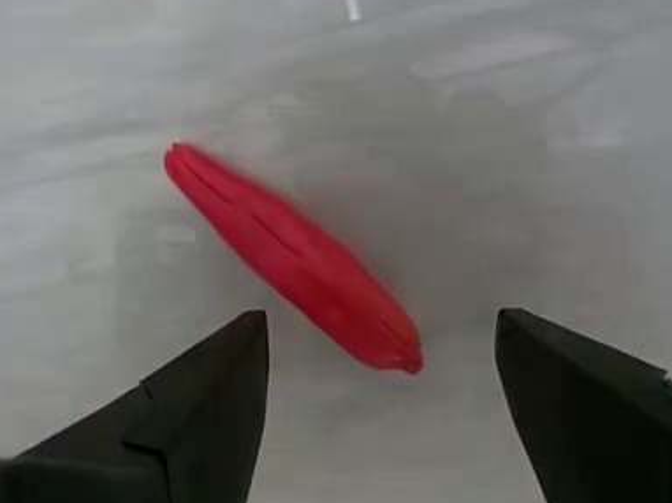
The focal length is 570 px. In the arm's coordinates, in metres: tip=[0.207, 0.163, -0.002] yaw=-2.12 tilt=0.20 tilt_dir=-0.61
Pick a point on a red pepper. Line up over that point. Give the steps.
Red pepper: at (285, 255)
Spot straight below the gripper: (379, 343)
Gap right in the picture ≈ -0.018 m
Gap up in the picture ≈ 0.017 m
Picture right, in the arm's axes = (cos(yaw), sin(yaw)) = (cos(-2.12), sin(-2.12)) = (-0.522, -0.853)
Picture up, in the arm's axes = (-sin(yaw), cos(yaw)) = (0.853, -0.522)
Move = gap right × picture right + gap up × picture up = -0.018 × (-0.522, -0.853) + 0.017 × (0.853, -0.522) = (0.024, 0.006) m
Goal = tip + move = (0.207, 0.163) + (0.024, 0.006) = (0.231, 0.169) m
Distance to move = √(0.024² + 0.006²) = 0.025 m
Lined up already (within 0.02 m)? 0.025 ≥ 0.02, so no
